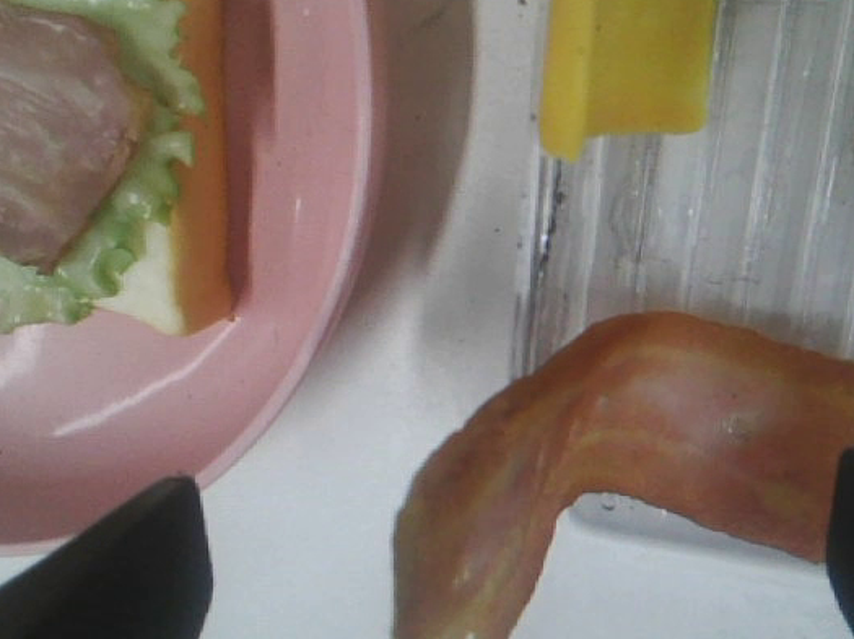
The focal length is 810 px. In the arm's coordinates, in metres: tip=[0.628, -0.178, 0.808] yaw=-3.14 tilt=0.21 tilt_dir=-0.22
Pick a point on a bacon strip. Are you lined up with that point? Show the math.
Bacon strip: at (711, 421)
Spot straight below the gripper: (505, 520)
Error right in the picture: about 0.032 m
Error up in the picture: about 0.000 m
Picture right, in the arm's axes = (cos(yaw), sin(yaw)) = (cos(-3.14), sin(-3.14)) = (-1.000, -0.002)
Picture up, in the arm's axes = (-sin(yaw), cos(yaw)) = (0.002, -1.000)
Move = error right * picture right + error up * picture up = 0.032 * (-1.000, -0.002) + 0.000 * (0.002, -1.000) = (-0.032, 0.000) m
Goal = tip + move = (0.628, -0.178) + (-0.032, 0.000) = (0.596, -0.178) m
Length of the move = sqrt((-0.032)^2 + 0.000^2) = 0.032 m
Lined up (within 0.02 m)? 0.032 >= 0.02, so no
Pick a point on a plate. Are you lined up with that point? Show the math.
Plate: at (101, 405)
Spot straight below the gripper: (505, 520)
Error right in the picture: about -0.106 m
Error up in the picture: about -0.016 m (as if seen from straight overhead; perspective puts the point's pixel above the landing spot)
Picture right, in the arm's axes = (cos(yaw), sin(yaw)) = (cos(-3.14), sin(-3.14)) = (-1.000, -0.002)
Picture up, in the arm's axes = (-sin(yaw), cos(yaw)) = (0.002, -1.000)
Move = error right * picture right + error up * picture up = -0.106 * (-1.000, -0.002) + (-0.016) * (0.002, -1.000) = (0.106, 0.016) m
Goal = tip + move = (0.628, -0.178) + (0.106, 0.016) = (0.734, -0.162) m
Length of the move = sqrt(0.106^2 + 0.016^2) = 0.107 m
Lined up (within 0.02 m)? 0.107 >= 0.02, so no
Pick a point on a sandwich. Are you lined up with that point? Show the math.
Sandwich: at (104, 137)
Spot straight below the gripper: (505, 520)
Error right in the picture: about -0.081 m
Error up in the picture: about 0.049 m
Picture right, in the arm's axes = (cos(yaw), sin(yaw)) = (cos(-3.14), sin(-3.14)) = (-1.000, -0.002)
Picture up, in the arm's axes = (-sin(yaw), cos(yaw)) = (0.002, -1.000)
Move = error right * picture right + error up * picture up = -0.081 * (-1.000, -0.002) + 0.049 * (0.002, -1.000) = (0.081, -0.049) m
Goal = tip + move = (0.628, -0.178) + (0.081, -0.049) = (0.709, -0.227) m
Length of the move = sqrt(0.081^2 + (-0.049)^2) = 0.095 m
Lined up (within 0.02 m)? 0.095 >= 0.02, so no
